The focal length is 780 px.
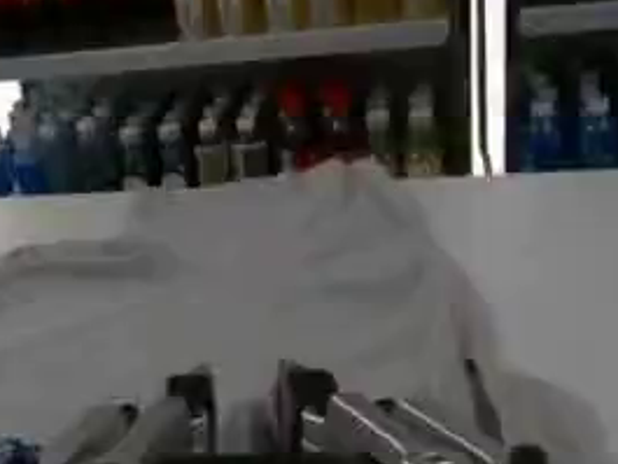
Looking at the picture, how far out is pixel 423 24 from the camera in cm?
118.9

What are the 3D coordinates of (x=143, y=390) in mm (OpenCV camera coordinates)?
(-75, 72, 344)

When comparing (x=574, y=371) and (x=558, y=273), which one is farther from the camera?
(x=558, y=273)

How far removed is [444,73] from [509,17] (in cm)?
25.9

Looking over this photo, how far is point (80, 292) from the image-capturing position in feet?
1.406

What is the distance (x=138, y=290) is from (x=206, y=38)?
90.8cm

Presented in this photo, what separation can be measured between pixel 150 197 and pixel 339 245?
0.525 feet

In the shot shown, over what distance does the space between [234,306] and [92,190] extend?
1.071 m

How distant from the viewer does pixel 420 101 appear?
4.309ft

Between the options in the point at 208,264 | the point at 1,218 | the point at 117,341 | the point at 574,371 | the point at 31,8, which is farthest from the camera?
the point at 31,8

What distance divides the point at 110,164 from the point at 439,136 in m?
0.578

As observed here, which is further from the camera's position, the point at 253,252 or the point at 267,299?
the point at 253,252

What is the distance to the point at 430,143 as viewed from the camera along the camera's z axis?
1.281m

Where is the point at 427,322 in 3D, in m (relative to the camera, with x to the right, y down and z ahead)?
(0.055, 0.043, 0.374)

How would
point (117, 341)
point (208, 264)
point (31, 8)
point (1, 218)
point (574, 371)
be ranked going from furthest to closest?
point (31, 8) > point (1, 218) > point (208, 264) > point (117, 341) > point (574, 371)

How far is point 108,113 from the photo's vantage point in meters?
1.403

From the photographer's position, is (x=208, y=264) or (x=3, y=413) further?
(x=208, y=264)

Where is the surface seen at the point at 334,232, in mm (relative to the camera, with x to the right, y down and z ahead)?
(14, 0, 463)

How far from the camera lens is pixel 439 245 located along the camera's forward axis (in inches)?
17.27

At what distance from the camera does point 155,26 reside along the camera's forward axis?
1.286 meters

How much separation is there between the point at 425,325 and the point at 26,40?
115.5 centimetres

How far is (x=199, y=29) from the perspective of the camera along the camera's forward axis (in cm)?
125.3

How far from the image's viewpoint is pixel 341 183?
52.1cm
